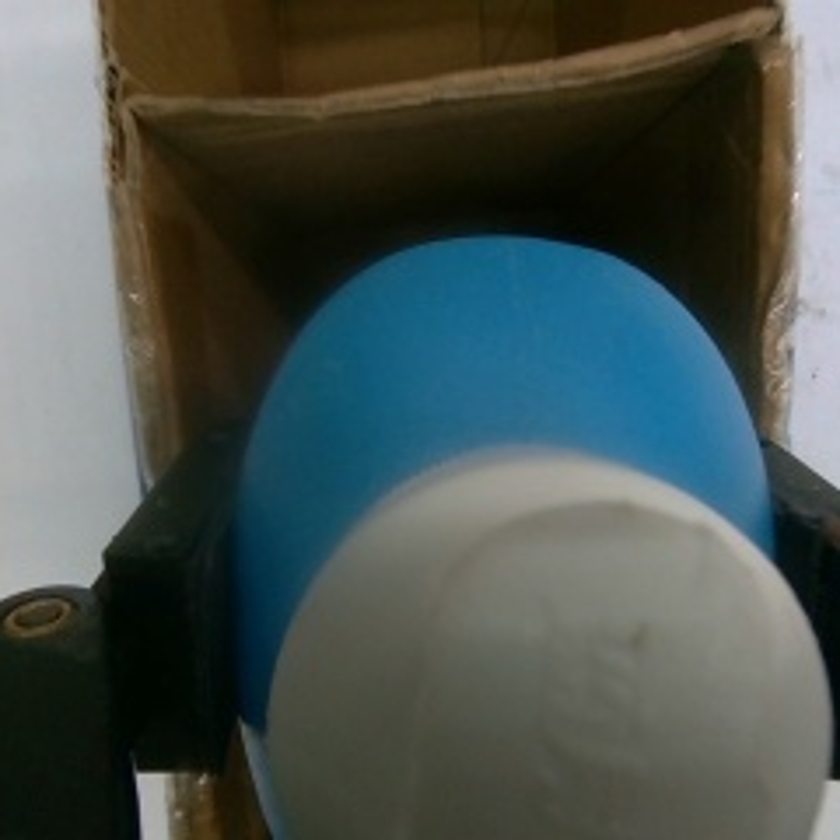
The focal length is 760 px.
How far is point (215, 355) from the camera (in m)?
0.141
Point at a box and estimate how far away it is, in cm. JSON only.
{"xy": [341, 131], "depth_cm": 12.0}
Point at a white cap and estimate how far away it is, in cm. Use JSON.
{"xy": [551, 680], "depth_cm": 5.5}
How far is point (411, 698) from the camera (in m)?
0.056
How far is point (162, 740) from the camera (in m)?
0.074
